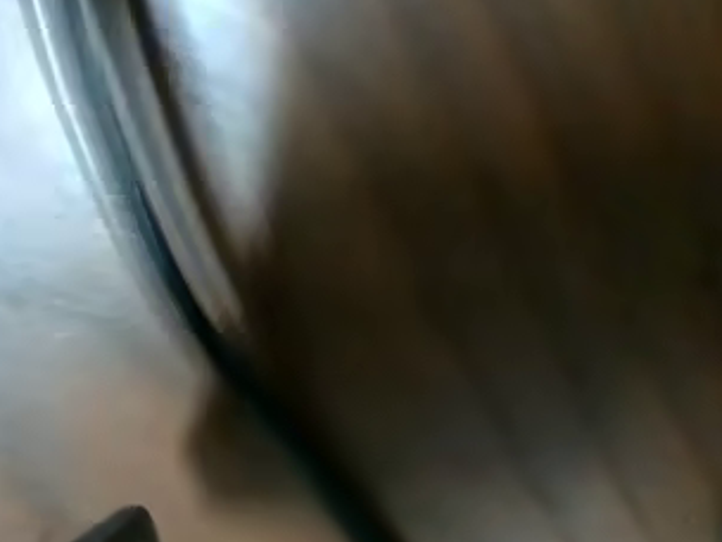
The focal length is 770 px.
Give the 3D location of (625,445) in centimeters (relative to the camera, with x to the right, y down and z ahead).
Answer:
(3.1, 2.0, 8.6)

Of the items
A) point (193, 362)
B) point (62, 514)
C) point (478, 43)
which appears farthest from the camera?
point (62, 514)

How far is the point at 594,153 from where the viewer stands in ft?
0.221

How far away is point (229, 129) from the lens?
73mm

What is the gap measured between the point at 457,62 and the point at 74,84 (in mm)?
35

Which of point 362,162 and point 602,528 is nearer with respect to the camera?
point 362,162

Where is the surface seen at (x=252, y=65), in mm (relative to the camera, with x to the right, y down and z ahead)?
(-9, -18, 69)

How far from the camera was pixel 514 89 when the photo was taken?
65 mm

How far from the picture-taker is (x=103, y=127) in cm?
7.5

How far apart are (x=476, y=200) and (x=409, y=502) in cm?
4.6

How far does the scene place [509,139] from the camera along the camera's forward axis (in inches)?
2.68

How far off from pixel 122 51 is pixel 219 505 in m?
0.062

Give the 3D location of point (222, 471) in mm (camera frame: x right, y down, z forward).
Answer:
(-18, 26, 101)

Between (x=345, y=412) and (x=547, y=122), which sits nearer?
(x=547, y=122)

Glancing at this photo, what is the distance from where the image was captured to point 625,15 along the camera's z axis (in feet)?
0.198

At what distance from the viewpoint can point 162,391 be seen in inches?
3.72

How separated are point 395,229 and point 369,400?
0.077ft

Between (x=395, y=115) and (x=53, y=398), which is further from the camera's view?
(x=53, y=398)

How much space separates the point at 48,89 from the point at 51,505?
6.5 cm

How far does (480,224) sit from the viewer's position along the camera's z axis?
7.4 centimetres

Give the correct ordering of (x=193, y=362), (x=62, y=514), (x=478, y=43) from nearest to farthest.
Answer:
(x=478, y=43) < (x=193, y=362) < (x=62, y=514)

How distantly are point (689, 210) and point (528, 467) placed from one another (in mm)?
38

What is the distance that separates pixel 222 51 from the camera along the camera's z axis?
69 mm
